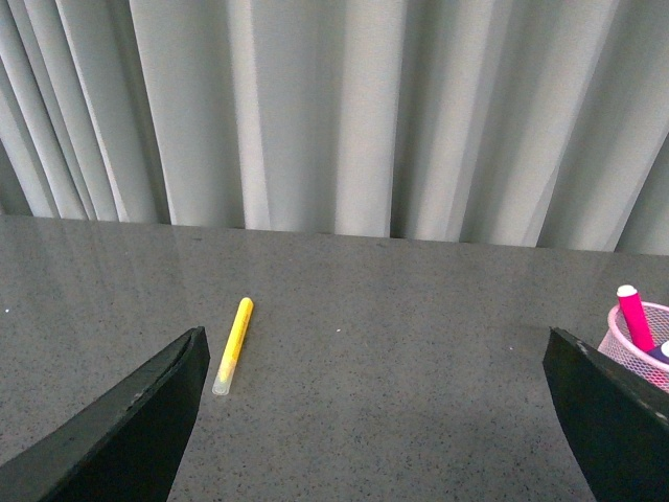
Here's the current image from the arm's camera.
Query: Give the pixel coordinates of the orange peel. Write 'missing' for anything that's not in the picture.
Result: missing
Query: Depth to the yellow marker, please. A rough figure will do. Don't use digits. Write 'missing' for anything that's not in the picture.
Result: four hundred thirty millimetres
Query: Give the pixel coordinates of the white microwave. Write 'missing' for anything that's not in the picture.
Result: missing
